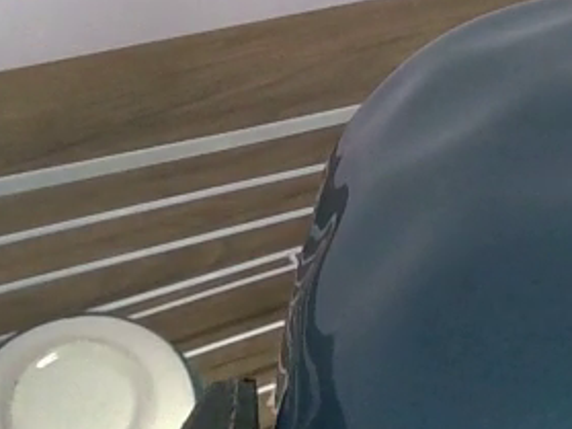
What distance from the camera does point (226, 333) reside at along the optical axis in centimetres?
44.9

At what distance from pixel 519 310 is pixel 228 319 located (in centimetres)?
39.3

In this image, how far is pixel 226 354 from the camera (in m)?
0.44

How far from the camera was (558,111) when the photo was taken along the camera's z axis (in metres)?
0.09

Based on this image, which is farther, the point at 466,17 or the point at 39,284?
the point at 466,17

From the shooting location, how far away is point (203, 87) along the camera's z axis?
1.879ft

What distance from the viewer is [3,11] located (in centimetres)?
50.9

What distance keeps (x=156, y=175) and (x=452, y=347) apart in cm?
45.3

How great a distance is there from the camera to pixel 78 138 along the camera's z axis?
0.52 m

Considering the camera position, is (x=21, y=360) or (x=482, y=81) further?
(x=21, y=360)

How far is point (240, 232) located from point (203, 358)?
8.9 cm

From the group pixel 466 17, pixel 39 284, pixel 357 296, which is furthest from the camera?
pixel 466 17

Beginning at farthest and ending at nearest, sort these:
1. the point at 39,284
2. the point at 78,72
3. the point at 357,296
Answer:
the point at 78,72, the point at 39,284, the point at 357,296

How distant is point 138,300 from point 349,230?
366 millimetres

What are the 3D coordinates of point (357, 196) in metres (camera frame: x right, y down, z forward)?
(0.009, -0.002, 0.099)

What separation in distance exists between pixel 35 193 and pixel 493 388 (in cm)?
45.2

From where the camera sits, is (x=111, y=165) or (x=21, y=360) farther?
(x=111, y=165)

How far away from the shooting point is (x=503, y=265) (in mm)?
73

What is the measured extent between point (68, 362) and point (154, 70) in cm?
29.2

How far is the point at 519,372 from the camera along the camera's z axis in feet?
0.21

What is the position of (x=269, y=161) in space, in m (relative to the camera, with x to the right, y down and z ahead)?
(-0.011, -0.036, 0.538)

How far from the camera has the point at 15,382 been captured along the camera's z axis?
0.32 metres

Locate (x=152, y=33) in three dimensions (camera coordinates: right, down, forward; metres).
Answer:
(-0.099, -0.135, 0.589)
